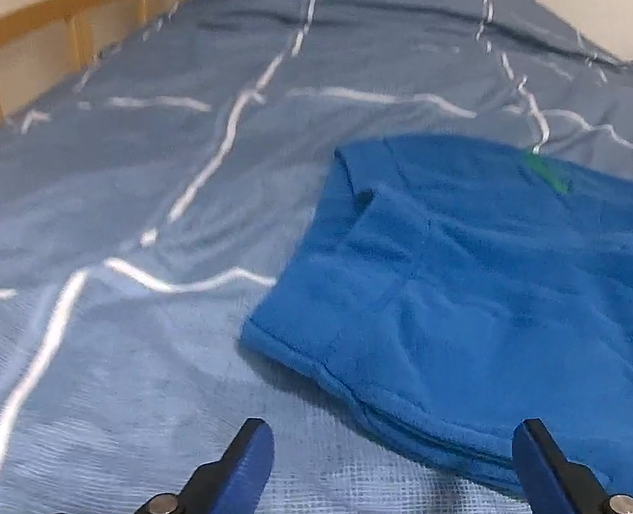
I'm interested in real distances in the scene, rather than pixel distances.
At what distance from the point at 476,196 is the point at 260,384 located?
0.210 metres

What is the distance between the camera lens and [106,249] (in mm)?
257

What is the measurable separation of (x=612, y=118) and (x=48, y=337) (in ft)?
2.102

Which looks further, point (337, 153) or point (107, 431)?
point (337, 153)

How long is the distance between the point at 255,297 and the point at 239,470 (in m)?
0.125

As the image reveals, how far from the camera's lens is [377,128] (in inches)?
14.65

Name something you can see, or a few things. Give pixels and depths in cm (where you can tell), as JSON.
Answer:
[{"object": "small green tag", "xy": [548, 171], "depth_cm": 31.8}, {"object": "wooden rail", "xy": [2, 43]}, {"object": "blue-grey checked duvet", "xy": [132, 199], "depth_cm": 30.3}]

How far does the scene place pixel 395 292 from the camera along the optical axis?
19.1 centimetres

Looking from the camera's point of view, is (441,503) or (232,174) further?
(232,174)

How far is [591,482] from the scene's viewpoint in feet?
0.203

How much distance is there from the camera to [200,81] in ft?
1.522

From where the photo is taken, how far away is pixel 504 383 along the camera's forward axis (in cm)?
14.9

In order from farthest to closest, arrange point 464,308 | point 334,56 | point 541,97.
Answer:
1. point 334,56
2. point 541,97
3. point 464,308

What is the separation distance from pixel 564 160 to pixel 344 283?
314 mm

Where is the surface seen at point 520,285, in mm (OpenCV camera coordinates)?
(110, 14, 201)

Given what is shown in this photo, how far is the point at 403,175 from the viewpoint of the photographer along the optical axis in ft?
0.976

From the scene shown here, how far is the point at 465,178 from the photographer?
301mm

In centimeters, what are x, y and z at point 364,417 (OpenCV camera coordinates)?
(1.7, 6.0, 14.2)
